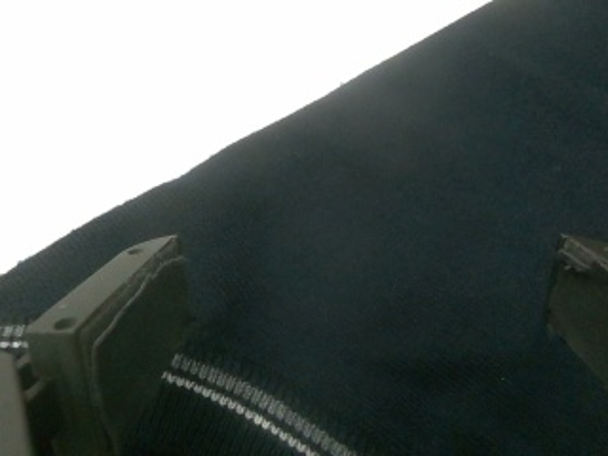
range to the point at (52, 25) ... 9.5 in.
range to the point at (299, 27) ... 9.7 in.
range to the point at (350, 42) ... 9.4 in.
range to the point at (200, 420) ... 3.5 in.
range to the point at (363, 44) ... 9.3 in.
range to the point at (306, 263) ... 4.9 in.
